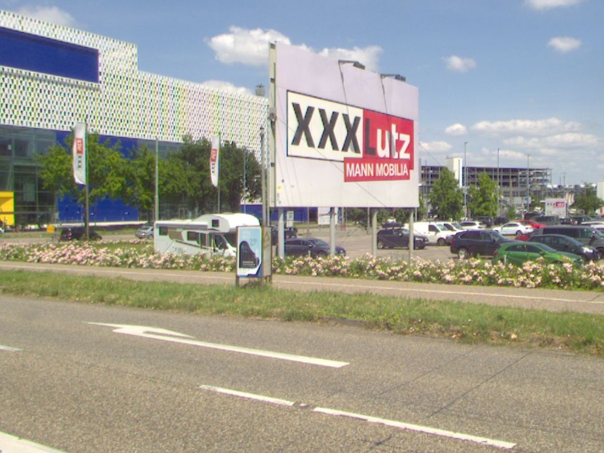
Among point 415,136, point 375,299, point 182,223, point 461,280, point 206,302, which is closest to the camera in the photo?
point 375,299

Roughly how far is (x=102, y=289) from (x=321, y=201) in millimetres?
7397

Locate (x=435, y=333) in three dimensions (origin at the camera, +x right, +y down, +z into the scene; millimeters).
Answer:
(1791, 1354, 8426)

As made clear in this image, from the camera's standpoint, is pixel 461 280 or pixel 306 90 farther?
pixel 306 90

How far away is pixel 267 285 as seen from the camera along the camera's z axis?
11408mm

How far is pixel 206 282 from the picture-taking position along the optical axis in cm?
1393

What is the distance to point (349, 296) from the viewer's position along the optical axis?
10635 mm

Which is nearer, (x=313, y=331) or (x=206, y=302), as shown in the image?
(x=313, y=331)

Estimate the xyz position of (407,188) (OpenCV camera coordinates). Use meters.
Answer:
(3.79, -1.32, 22.65)

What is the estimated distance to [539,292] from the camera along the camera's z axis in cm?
1187

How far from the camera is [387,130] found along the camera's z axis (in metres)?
21.4

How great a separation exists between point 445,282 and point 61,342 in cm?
822

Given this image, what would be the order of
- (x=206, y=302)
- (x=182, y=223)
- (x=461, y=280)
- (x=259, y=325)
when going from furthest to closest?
(x=182, y=223) > (x=461, y=280) > (x=206, y=302) > (x=259, y=325)

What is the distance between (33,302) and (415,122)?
14.8 m

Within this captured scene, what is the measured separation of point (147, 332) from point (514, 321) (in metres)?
4.98

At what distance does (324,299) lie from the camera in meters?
10.2

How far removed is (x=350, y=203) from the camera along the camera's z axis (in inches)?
781

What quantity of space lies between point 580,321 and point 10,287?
11839 mm

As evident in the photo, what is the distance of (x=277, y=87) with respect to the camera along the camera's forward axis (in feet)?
56.0

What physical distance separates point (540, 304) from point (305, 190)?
9.04 m

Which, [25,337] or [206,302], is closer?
[25,337]

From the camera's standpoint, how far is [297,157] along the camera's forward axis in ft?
58.0

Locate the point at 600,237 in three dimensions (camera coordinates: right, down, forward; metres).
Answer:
(17.74, 0.63, 36.85)
